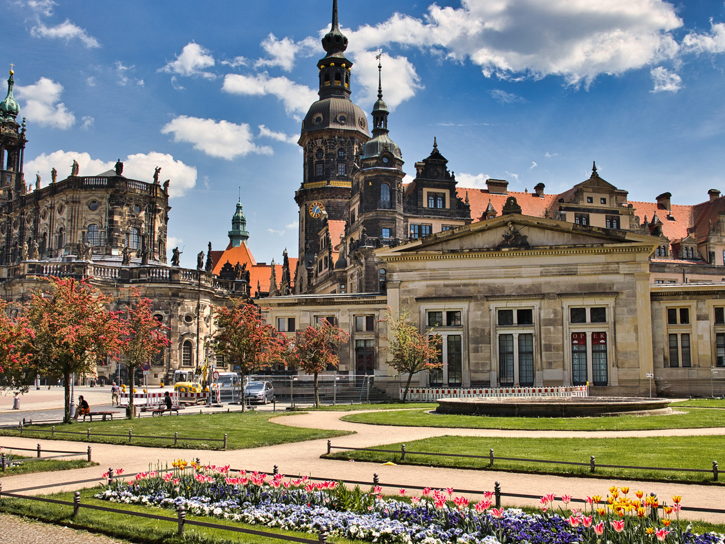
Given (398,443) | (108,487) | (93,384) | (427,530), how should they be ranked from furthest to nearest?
1. (93,384)
2. (398,443)
3. (108,487)
4. (427,530)

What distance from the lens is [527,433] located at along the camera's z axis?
75.2 ft

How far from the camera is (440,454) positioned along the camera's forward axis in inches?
617

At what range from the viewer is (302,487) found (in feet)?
39.9

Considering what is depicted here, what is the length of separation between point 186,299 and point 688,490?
222 ft

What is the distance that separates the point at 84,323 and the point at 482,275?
27.2m

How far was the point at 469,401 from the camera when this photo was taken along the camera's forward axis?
30.9 meters

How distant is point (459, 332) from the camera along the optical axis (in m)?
47.2

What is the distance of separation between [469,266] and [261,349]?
17.0 m

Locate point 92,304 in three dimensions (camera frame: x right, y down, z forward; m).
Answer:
(-13.44, 1.62, 32.77)

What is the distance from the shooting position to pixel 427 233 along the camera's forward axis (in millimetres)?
70661

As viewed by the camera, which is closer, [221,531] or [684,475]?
[221,531]

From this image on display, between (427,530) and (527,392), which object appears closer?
(427,530)

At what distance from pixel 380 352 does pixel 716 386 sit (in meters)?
24.0

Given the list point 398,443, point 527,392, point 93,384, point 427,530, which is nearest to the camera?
point 427,530

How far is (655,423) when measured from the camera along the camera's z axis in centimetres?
2502

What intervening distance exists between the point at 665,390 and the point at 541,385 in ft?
27.3

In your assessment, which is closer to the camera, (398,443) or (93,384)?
(398,443)

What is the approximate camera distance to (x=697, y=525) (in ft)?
32.4

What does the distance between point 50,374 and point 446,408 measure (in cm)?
1872

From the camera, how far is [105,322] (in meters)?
31.5

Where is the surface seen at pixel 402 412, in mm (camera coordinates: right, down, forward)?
(2033, 7110, 33122)

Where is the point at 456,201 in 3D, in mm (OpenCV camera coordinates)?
(10230, -7643, 72087)
